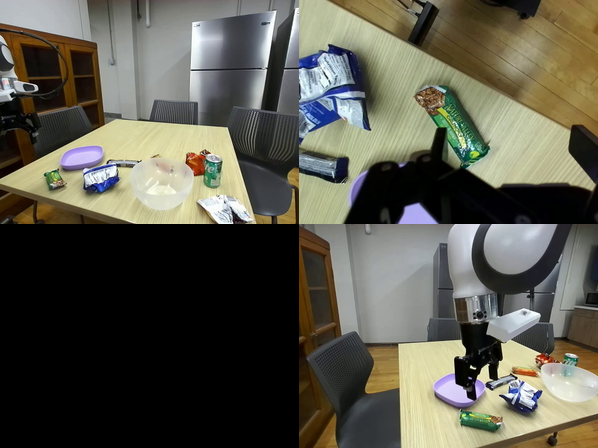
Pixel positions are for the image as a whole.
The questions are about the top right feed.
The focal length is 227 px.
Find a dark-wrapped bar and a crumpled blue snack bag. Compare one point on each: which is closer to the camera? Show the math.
Dark-wrapped bar: pixel (308, 160), depth ≈ 35.8 cm
Crumpled blue snack bag: pixel (314, 90), depth ≈ 30.5 cm
Comparison: 30.5 < 35.8
Closer to the camera: crumpled blue snack bag
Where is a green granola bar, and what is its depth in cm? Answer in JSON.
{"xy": [456, 126], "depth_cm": 31.5}
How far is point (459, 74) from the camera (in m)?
0.325
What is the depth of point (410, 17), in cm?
102.0
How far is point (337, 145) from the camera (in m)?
0.370
